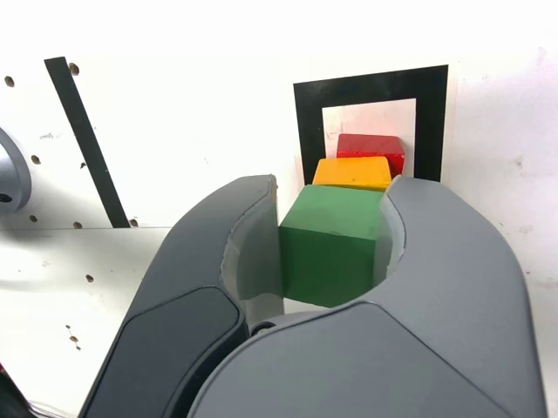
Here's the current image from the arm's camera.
Is a green cube in the frame? Answer: yes
